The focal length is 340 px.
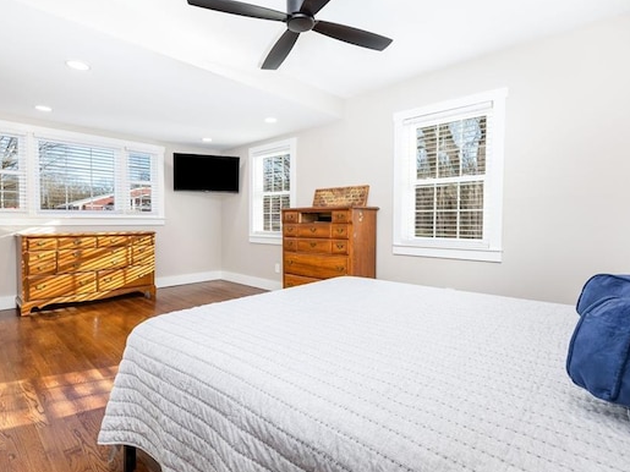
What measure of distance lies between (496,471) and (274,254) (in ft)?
14.7

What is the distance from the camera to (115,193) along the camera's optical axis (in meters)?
4.69

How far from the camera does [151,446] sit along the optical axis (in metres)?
1.13

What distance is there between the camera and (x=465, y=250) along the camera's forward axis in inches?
124

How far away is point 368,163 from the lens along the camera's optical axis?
3.80 metres

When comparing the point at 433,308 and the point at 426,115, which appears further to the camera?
the point at 426,115

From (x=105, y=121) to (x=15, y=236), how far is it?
67.2 inches

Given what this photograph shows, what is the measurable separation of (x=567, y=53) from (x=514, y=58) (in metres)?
0.35

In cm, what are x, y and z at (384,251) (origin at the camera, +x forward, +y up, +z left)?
(369, -16, -74)

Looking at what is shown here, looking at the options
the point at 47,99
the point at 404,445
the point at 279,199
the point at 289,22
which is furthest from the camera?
the point at 279,199

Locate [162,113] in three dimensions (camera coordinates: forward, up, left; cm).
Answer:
(374, 140, 174)

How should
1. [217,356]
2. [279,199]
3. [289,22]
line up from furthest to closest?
[279,199], [289,22], [217,356]

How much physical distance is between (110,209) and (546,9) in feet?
16.9

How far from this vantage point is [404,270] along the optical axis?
140 inches

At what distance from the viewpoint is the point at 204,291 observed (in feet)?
15.8

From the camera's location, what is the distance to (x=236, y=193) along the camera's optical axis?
554 cm

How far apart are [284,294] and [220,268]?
4.30 m

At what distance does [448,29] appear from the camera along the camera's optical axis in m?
2.59

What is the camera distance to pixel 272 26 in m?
2.49

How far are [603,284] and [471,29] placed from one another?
2.15m

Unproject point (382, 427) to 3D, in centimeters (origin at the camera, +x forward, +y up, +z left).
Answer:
(68, -38, -13)

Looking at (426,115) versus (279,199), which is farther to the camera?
(279,199)

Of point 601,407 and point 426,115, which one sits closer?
point 601,407
